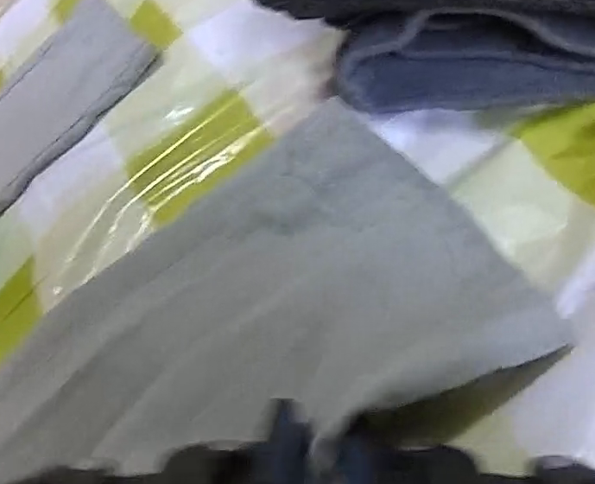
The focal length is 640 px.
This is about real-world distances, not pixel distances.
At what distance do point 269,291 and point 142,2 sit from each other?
0.229m

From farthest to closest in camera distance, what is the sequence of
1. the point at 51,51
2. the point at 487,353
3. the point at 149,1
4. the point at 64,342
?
the point at 51,51, the point at 149,1, the point at 64,342, the point at 487,353

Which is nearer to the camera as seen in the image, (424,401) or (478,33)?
(424,401)

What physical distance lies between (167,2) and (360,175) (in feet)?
0.638

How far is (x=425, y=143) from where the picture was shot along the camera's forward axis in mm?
218

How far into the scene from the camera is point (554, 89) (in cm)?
20.6

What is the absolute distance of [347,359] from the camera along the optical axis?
0.504 feet

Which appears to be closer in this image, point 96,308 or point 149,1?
point 96,308

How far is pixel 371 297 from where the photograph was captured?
0.537ft

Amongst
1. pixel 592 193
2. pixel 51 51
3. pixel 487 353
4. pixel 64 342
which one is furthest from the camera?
pixel 51 51

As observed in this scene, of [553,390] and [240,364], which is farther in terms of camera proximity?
[240,364]

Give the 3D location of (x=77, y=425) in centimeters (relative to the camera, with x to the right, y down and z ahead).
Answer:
(-7.4, 6.1, 20.1)

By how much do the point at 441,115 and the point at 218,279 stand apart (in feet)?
0.316

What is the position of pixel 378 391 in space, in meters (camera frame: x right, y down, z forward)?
(0.018, 0.033, 0.141)

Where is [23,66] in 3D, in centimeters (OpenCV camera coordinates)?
(-18.8, -12.1, 40.3)

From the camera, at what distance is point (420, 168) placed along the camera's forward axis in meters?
0.210

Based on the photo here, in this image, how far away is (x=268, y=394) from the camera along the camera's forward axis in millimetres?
158

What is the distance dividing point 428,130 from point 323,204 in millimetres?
48

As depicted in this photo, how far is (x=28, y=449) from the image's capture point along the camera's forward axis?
0.204m

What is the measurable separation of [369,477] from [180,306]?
4.97 inches

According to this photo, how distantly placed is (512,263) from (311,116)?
0.316 feet

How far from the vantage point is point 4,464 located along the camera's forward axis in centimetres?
20.4

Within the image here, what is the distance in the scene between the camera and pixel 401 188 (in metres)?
0.198
